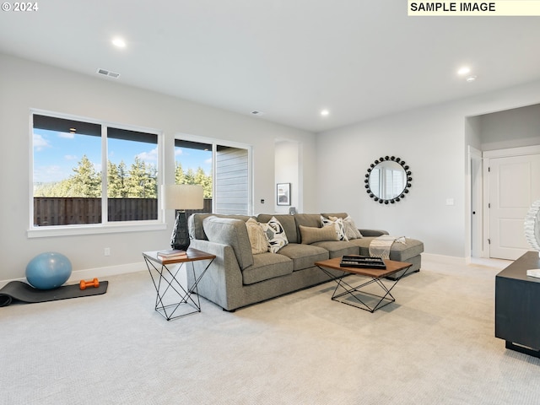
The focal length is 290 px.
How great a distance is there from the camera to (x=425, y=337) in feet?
7.30

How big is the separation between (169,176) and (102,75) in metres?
1.67

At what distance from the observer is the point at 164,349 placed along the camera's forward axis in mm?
2062

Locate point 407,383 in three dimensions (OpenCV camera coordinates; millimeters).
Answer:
(795, 1049, 1674)

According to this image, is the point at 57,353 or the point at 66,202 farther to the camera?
the point at 66,202

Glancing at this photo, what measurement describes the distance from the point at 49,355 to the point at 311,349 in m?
1.82

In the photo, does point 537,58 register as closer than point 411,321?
No

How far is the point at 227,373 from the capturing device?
178 centimetres

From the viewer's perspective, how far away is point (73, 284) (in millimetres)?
3707

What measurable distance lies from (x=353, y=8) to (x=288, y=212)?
5.23 m

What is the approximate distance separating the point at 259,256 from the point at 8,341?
85.5 inches

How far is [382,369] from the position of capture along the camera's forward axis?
1.81 m

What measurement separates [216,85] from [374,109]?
3.01m

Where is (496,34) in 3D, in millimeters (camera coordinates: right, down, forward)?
(2360, -1754, 3008)

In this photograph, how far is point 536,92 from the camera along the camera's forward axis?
420cm

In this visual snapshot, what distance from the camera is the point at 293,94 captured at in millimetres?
4727

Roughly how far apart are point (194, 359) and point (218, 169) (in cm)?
400

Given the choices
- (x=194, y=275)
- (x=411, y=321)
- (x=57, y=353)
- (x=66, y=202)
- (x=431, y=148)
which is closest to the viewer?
(x=57, y=353)

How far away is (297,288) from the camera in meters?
3.33

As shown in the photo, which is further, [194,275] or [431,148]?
[431,148]

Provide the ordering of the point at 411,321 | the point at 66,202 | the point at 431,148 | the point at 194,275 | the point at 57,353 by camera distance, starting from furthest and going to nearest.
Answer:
the point at 431,148, the point at 66,202, the point at 194,275, the point at 411,321, the point at 57,353

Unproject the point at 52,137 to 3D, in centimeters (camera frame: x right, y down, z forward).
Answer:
(-295, -89, 391)

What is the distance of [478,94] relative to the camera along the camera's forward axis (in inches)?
184
